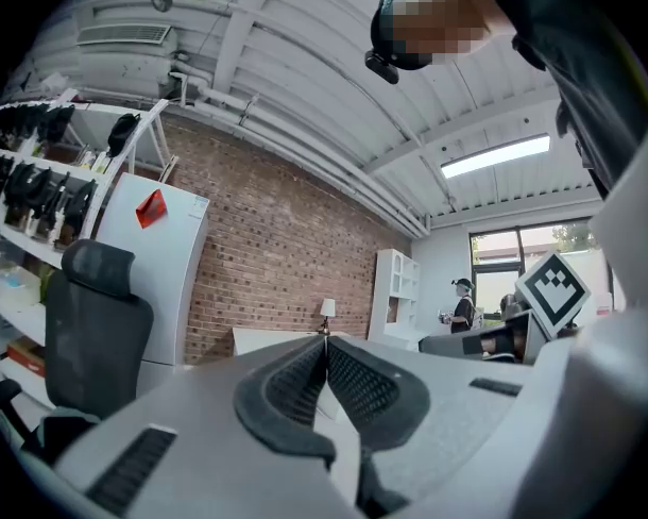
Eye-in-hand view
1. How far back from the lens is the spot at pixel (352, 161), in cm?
199.6 cm
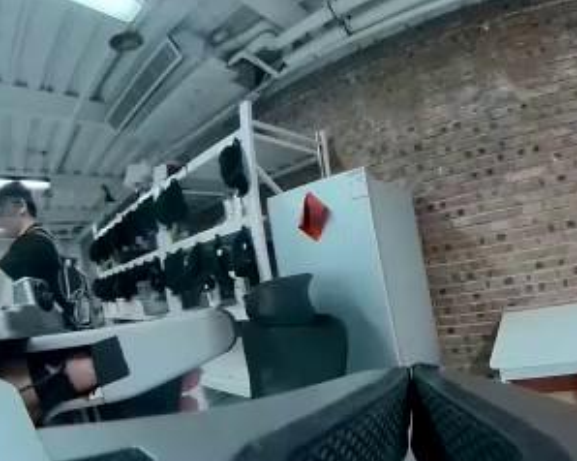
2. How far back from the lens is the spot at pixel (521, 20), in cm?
101.5 cm
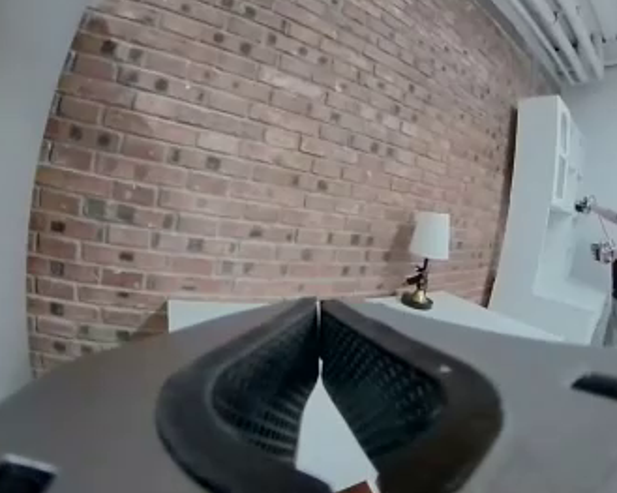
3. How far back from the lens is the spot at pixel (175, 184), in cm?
71.5 cm
